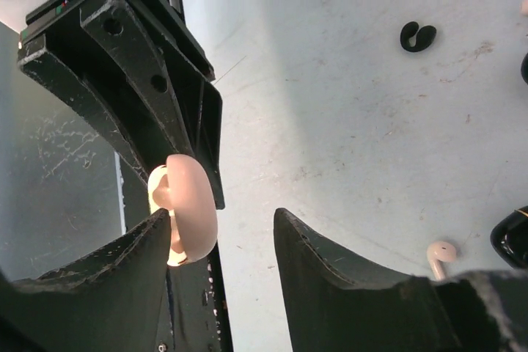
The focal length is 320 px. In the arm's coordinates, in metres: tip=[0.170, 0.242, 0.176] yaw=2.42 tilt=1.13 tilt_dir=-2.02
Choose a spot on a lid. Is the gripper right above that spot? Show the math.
Lid: at (193, 205)
Spot straight below the gripper: (315, 222)
Gap right in the picture ≈ -0.012 m
Gap up in the picture ≈ 0.005 m
Picture right, in the arm's axes = (cos(yaw), sin(yaw)) = (cos(2.42), sin(2.42)) = (-0.751, 0.661)
Picture up, in the arm's axes = (-sin(yaw), cos(yaw)) = (-0.661, -0.751)
Move = gap right × picture right + gap up × picture up = -0.012 × (-0.751, 0.661) + 0.005 × (-0.661, -0.751) = (0.006, -0.012) m
Goal = tip + move = (0.170, 0.242) + (0.006, -0.012) = (0.176, 0.230) m
Length of the move = √(0.006² + (-0.012)²) = 0.013 m
Lined up (within 0.02 m)? 0.013 < 0.02, so yes
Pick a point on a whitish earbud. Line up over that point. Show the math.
Whitish earbud: at (441, 253)
Spot straight below the gripper: (315, 222)
Gap right in the picture ≈ 0.095 m
Gap up in the picture ≈ -0.025 m
Picture right, in the arm's axes = (cos(yaw), sin(yaw)) = (cos(2.42), sin(2.42)) = (-0.751, 0.661)
Picture up, in the arm's axes = (-sin(yaw), cos(yaw)) = (-0.661, -0.751)
Move = gap right × picture right + gap up × picture up = 0.095 × (-0.751, 0.661) + (-0.025) × (-0.661, -0.751) = (-0.055, 0.082) m
Goal = tip + move = (0.170, 0.242) + (-0.055, 0.082) = (0.115, 0.324) m
Length of the move = √((-0.055)² + 0.082²) = 0.099 m
Lined up already (within 0.02 m)? 0.099 ≥ 0.02, so no
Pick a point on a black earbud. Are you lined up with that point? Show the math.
Black earbud: at (417, 35)
Spot straight below the gripper: (315, 222)
Gap right in the picture ≈ 0.098 m
Gap up in the picture ≈ 0.151 m
Picture right, in the arm's axes = (cos(yaw), sin(yaw)) = (cos(2.42), sin(2.42)) = (-0.751, 0.661)
Picture up, in the arm's axes = (-sin(yaw), cos(yaw)) = (-0.661, -0.751)
Move = gap right × picture right + gap up × picture up = 0.098 × (-0.751, 0.661) + 0.151 × (-0.661, -0.751) = (-0.173, -0.049) m
Goal = tip + move = (0.170, 0.242) + (-0.173, -0.049) = (-0.003, 0.193) m
Length of the move = √((-0.173)² + (-0.049)²) = 0.180 m
Lined up (within 0.02 m)? 0.180 ≥ 0.02, so no
